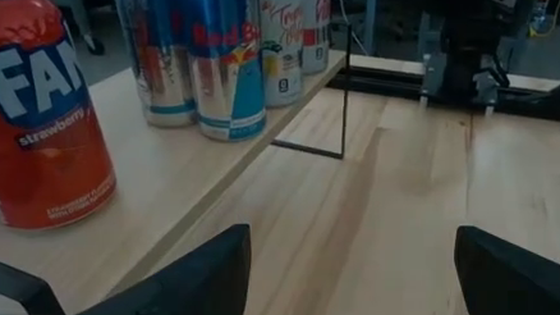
Operator: How far ahead of the fingertips is the red can, measured along the gripper's pointing direction? I need it in mm. Tell me briefly.
Robot: 86 millimetres.
Operator: Before approaching the red can, how far must I move horizontally and vertically to be lined up? I need it in mm. Tell me briefly.
Robot: Adjust 145 millimetres left and 27 millimetres up.
